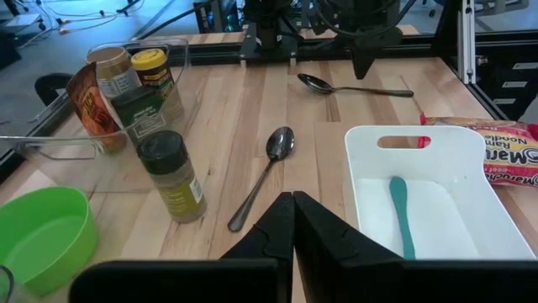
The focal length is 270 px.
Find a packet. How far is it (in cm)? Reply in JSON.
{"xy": [510, 137], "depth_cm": 31.7}
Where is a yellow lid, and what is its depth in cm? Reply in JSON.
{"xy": [148, 59], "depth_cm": 39.1}
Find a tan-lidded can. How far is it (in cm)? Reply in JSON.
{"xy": [116, 76], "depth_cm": 40.1}
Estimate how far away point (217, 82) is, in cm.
55.4
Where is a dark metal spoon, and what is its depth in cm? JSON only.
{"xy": [281, 142], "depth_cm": 38.3}
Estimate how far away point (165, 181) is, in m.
0.275
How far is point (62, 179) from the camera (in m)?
0.368
